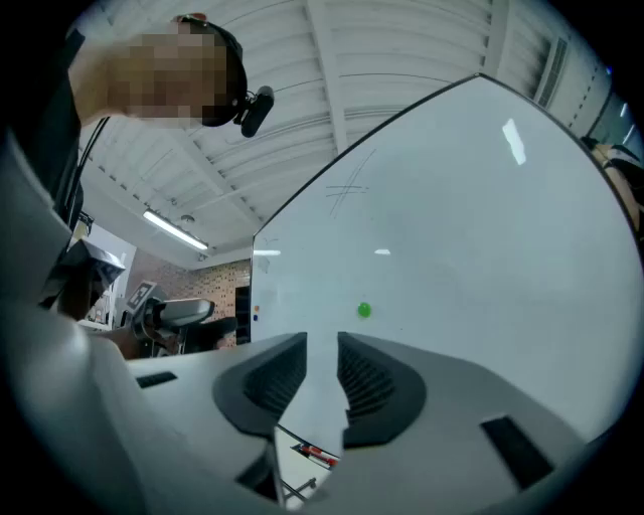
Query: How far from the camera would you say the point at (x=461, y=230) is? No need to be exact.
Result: That's 8 in.
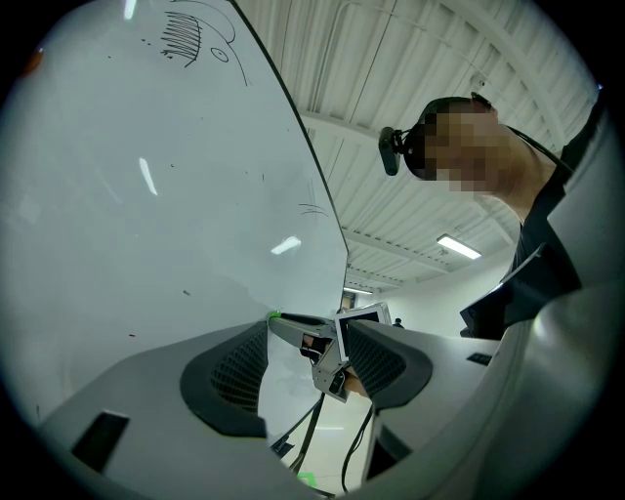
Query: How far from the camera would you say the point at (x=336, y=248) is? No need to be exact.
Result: That's 27 in.
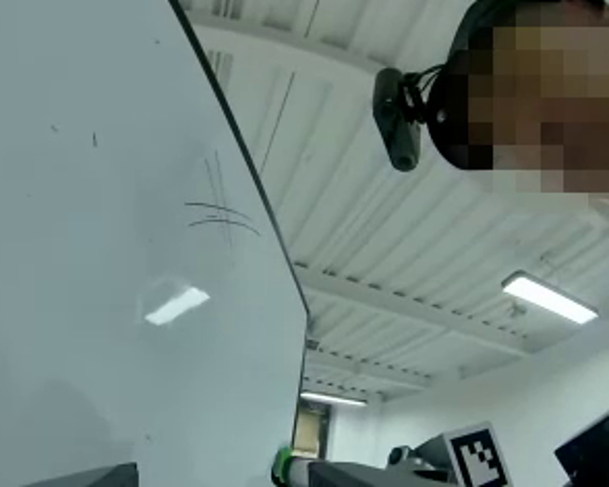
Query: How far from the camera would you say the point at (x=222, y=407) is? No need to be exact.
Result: That's 14 in.
